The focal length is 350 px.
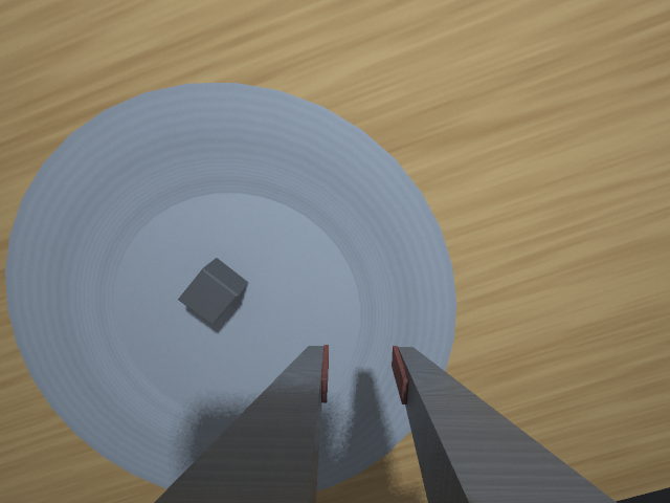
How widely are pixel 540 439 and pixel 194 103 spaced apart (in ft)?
0.985

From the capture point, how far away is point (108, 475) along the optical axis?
247 mm

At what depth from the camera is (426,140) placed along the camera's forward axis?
19.3 cm

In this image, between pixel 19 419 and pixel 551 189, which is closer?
pixel 551 189

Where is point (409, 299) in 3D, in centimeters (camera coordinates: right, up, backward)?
(4.3, -2.8, -20.3)

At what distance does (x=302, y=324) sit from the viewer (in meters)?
0.215

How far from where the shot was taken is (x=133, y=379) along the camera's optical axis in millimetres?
222

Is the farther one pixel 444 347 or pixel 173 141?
pixel 444 347

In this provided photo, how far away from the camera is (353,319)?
8.43 inches

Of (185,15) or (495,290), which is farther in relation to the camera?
(495,290)

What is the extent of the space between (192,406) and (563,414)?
0.247 meters

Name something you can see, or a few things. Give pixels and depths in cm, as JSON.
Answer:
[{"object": "cube", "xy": [213, 290], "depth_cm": 18.5}, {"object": "plate", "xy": [247, 210], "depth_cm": 19.8}]

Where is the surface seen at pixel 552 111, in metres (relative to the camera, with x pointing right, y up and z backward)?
(0.118, 0.076, -0.189)

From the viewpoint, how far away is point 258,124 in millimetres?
179

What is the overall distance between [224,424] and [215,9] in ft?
0.799

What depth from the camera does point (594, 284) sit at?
213mm

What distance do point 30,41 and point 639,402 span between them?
420 mm

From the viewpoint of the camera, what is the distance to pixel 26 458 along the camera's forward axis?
24.4 centimetres
